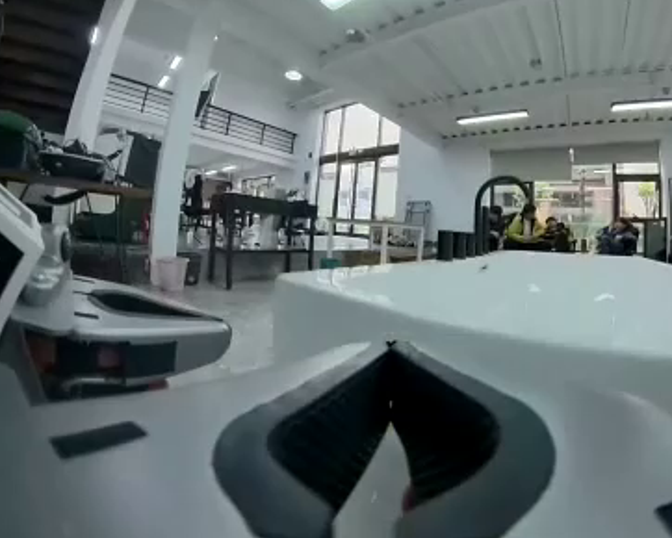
Which is the more faraway one, the spot at pixel (420, 197) or the spot at pixel (258, 36)?
a: the spot at pixel (258, 36)
b: the spot at pixel (420, 197)
b
What's the distance to the spot at pixel (633, 253) from the camera position?
a: 4.82 m
b: 3.04 m
b
How far from the camera would you say the spot at pixel (502, 153) is?
a: 2.09 m
b: 9.69 m
c: 0.97 m
d: 4.50 m
d
how far the spot at pixel (617, 34) from the spot at pixel (258, 36)
a: 2.26 m
b: 3.98 m
b
Has the spot at pixel (580, 127) got more than 2 m of space between it and the camera?
a: Yes
b: No
a
